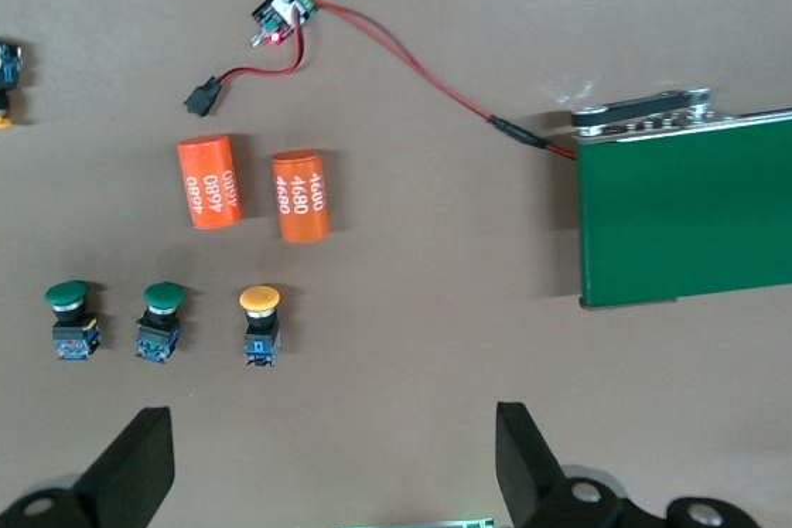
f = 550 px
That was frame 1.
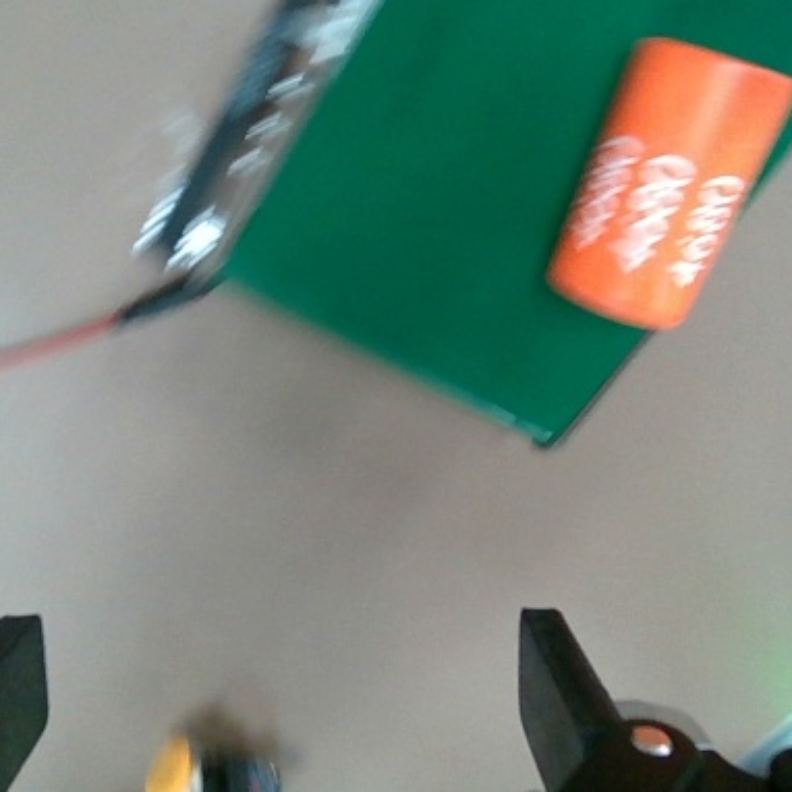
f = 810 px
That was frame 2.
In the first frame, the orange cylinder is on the left.
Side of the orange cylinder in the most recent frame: right.
